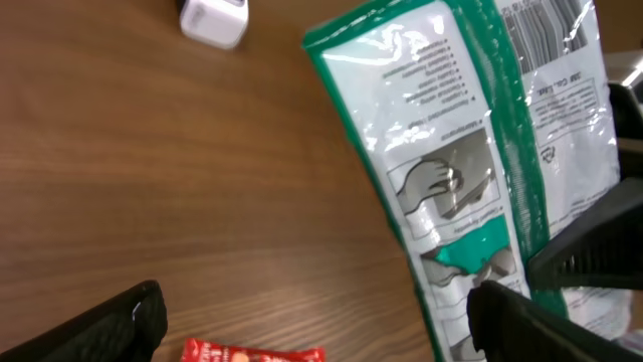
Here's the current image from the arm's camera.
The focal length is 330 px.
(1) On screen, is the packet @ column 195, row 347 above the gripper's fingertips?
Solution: No.
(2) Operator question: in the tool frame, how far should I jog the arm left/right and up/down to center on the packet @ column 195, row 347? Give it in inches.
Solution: Left by 4 inches and down by 7 inches.
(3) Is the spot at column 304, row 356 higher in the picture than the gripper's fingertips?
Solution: No.
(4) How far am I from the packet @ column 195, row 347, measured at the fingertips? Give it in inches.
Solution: Roughly 9 inches.
